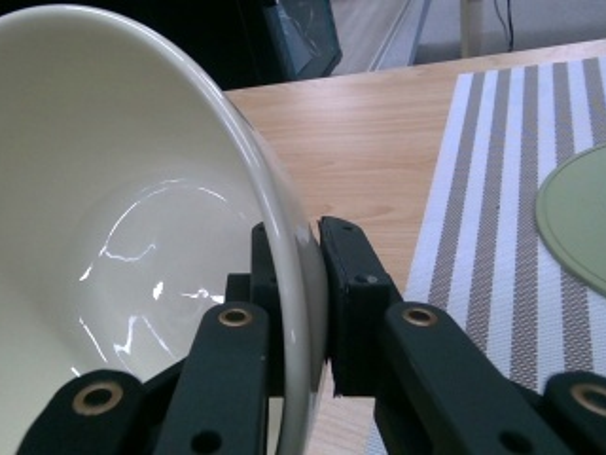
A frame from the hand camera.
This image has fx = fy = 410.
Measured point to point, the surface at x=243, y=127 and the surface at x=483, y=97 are 384 mm apart.
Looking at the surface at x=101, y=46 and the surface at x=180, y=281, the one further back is the surface at x=180, y=281.
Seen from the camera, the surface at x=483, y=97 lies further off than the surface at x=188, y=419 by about 352 mm.
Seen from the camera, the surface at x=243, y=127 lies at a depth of 79 mm.
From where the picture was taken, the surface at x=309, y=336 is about 73 mm away.
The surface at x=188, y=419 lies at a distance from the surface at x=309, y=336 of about 29 mm.
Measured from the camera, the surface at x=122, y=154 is 166 mm away.
